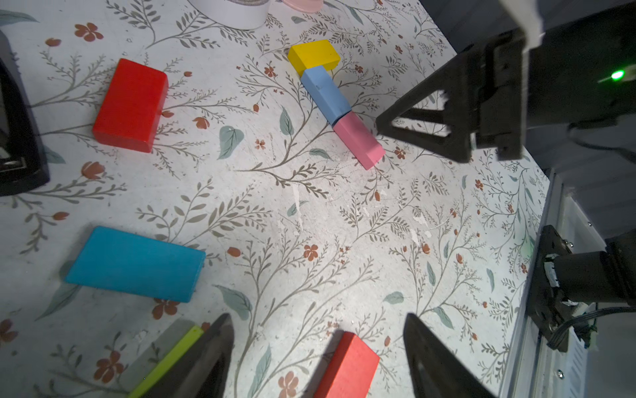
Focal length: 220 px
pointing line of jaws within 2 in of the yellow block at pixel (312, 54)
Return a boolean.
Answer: False
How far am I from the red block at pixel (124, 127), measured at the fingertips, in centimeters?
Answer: It's 16.7 cm.
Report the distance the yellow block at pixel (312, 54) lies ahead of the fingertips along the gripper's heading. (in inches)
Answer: Around 9.3 in to go.
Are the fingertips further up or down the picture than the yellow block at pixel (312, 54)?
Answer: In the picture, the fingertips appear further down.
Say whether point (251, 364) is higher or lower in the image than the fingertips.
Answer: In the image, point (251, 364) appears lower than the fingertips.
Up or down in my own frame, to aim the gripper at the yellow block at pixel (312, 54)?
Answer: For pointing at the yellow block at pixel (312, 54), the required vertical shift in the gripper's own frame is up.
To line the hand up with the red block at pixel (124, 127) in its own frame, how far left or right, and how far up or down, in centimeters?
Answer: The in-plane displacement from the gripper axis to the red block at pixel (124, 127) amounts to 12.8 cm to the left and 6.1 cm up.
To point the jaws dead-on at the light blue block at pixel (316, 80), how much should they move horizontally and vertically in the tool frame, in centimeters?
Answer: Move the gripper 0.1 cm to the left and 8.6 cm up.
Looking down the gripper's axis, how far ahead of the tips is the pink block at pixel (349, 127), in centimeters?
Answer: Looks like 18.8 cm.
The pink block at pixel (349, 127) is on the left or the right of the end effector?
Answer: Right!
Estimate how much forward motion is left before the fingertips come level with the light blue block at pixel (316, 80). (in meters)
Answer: 0.213 m along the approach axis.
